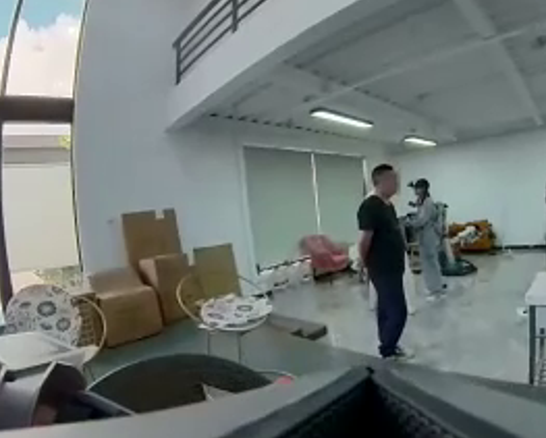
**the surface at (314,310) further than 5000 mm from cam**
No.

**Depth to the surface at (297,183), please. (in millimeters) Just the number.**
5159

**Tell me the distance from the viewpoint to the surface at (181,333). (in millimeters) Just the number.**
2869

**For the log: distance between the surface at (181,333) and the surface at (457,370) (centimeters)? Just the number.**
233.1

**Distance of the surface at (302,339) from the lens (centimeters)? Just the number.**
220.3

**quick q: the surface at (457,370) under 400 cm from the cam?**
Yes.

